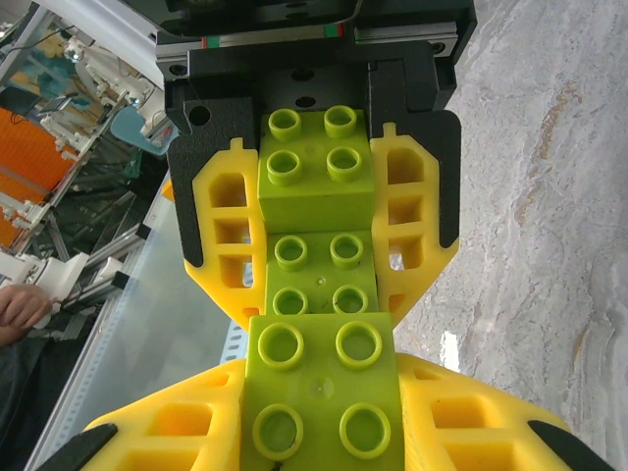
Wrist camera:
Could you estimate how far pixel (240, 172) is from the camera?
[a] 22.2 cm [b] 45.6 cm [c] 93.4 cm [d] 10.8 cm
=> d
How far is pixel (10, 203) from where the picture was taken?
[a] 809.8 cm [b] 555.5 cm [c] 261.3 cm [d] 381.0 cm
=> c
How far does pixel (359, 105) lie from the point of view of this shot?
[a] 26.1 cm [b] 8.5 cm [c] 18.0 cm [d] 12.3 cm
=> d
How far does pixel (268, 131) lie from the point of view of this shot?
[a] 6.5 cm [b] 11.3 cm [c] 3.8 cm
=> b
